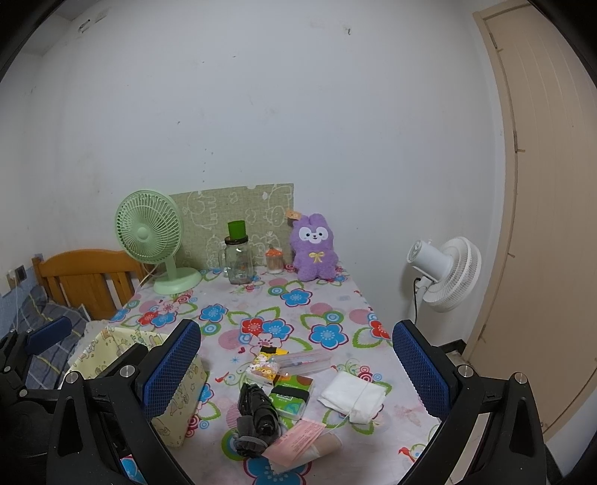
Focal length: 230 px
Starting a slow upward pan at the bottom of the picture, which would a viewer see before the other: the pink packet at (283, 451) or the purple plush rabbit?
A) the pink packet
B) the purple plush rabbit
A
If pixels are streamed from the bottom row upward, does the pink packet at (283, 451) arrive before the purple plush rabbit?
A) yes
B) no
A
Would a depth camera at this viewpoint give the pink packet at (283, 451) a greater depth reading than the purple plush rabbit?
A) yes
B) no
B
